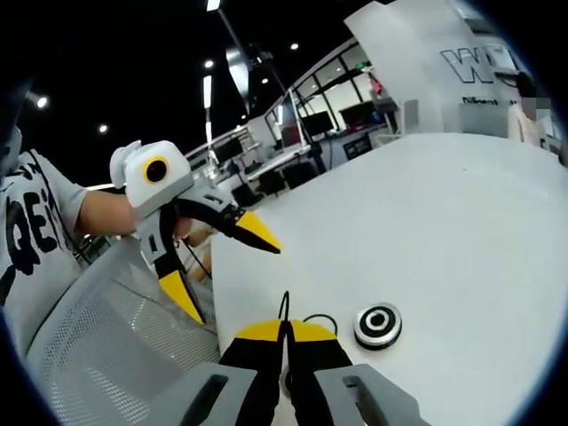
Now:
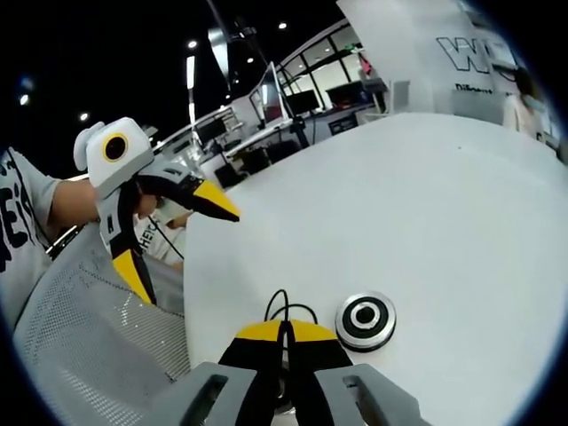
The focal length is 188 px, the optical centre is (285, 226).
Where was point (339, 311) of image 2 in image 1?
[357, 318]
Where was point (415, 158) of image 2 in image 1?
[424, 183]
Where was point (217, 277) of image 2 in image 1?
[248, 293]
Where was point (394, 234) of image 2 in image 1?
[403, 256]
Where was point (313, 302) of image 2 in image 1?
[334, 311]
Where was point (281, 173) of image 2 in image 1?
[302, 198]
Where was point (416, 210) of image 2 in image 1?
[423, 234]
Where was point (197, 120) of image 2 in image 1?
[214, 139]
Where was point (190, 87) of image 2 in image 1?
[207, 106]
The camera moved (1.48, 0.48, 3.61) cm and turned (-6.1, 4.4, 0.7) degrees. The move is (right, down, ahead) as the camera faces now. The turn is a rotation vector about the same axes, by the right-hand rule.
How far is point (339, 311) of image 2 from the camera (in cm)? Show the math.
In image 1: (357, 318)
Lens distortion: too large to triangulate
Depth by eye ~ 11.6 cm
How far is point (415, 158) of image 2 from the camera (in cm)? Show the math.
In image 1: (424, 183)
Lens distortion: too large to triangulate
Depth by eye ~ 28.2 cm
